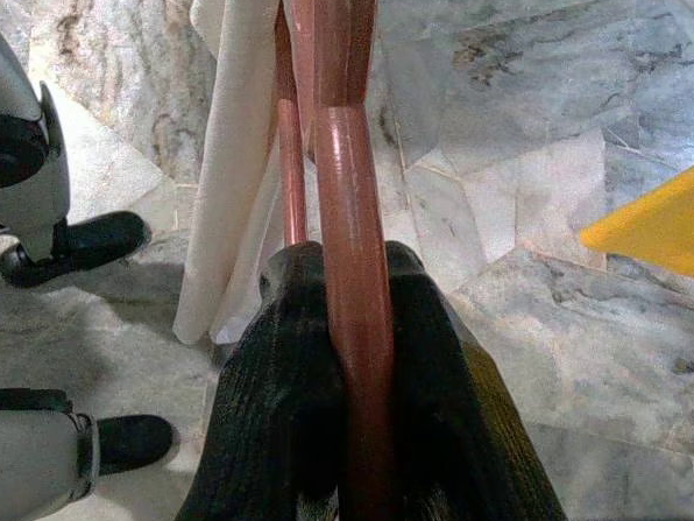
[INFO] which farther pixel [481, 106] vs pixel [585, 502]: pixel [481, 106]
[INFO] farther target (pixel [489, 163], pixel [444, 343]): pixel [489, 163]
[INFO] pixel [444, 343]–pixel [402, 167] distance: 841 mm
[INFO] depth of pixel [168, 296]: 706 mm
